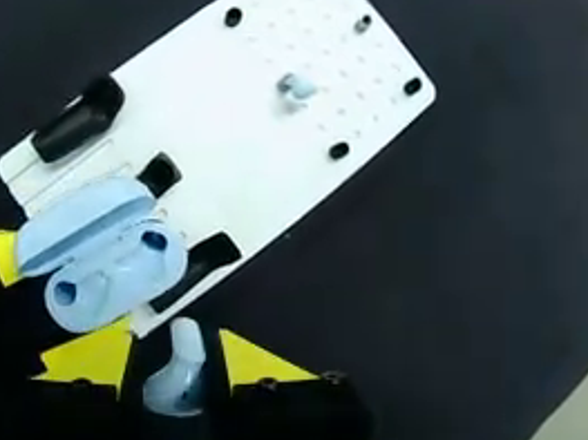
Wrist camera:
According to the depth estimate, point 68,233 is twelve centimetres from the camera.
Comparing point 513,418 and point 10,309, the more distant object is point 513,418.
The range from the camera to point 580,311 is forty centimetres.
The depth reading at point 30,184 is twenty-eight centimetres.
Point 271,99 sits thirty-two centimetres from the camera.
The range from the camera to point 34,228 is twelve centimetres.
